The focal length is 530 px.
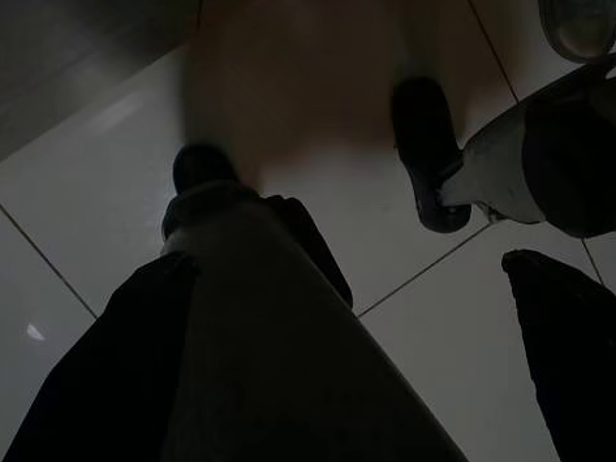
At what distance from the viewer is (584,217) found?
0.891 feet

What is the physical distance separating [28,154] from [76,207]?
72mm

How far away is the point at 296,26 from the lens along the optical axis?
554 mm

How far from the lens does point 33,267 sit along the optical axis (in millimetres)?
575

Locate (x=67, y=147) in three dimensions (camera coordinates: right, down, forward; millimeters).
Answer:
(-250, -87, 547)

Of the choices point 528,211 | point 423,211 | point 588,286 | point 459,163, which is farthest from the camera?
point 423,211

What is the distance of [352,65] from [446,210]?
0.623 ft

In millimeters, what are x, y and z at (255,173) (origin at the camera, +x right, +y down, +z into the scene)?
(-58, -65, 590)

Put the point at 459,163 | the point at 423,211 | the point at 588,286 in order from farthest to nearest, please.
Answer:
the point at 423,211 → the point at 459,163 → the point at 588,286

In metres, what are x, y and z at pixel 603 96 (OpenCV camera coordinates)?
(0.153, -0.069, 0.267)

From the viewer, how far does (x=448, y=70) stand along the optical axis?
602mm

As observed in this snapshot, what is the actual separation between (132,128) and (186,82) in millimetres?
75

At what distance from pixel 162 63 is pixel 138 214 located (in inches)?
6.46

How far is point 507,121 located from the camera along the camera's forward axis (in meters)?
0.362

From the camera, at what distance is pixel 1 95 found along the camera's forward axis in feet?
0.826

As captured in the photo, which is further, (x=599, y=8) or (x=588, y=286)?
(x=599, y=8)

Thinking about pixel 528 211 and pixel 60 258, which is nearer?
pixel 528 211

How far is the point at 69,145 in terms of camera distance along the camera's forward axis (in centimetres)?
54.6

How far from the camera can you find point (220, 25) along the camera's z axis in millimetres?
536

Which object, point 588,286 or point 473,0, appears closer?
point 588,286

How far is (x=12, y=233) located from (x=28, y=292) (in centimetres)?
6.7

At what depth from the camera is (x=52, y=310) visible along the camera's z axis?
59.0 cm

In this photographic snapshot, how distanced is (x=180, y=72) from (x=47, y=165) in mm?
169
